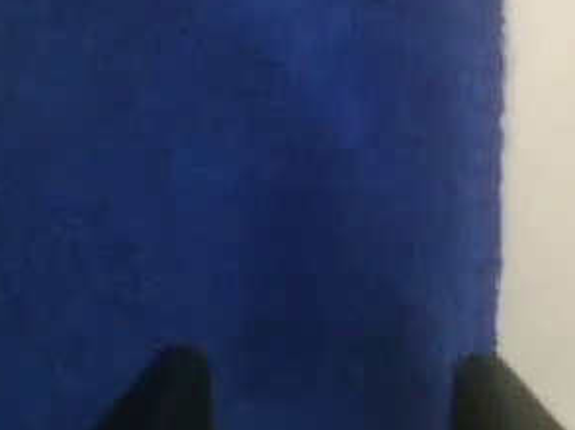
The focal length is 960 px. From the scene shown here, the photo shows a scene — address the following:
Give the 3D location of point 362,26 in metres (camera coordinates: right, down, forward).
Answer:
(0.010, -0.025, 0.128)

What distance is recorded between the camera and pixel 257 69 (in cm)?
12.9

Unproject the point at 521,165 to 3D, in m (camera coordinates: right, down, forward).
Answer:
(0.032, -0.007, 0.132)

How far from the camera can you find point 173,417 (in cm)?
9.8

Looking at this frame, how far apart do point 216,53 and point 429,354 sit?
0.166 feet

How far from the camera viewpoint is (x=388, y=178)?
13.1 cm

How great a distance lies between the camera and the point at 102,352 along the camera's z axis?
0.134 meters

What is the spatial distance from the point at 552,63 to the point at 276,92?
0.125ft

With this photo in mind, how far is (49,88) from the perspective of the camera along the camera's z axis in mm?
129

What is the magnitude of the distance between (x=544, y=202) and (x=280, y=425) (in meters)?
0.048

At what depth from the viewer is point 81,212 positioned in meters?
0.132

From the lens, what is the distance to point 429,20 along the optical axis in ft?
0.419

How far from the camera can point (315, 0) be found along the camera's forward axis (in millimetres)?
128

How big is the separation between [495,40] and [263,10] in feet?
0.104

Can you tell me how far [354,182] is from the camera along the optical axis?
0.429ft

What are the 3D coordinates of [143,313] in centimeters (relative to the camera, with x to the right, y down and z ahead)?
(-2.0, 1.3, 13.3)

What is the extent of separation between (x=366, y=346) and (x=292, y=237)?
1.8 cm
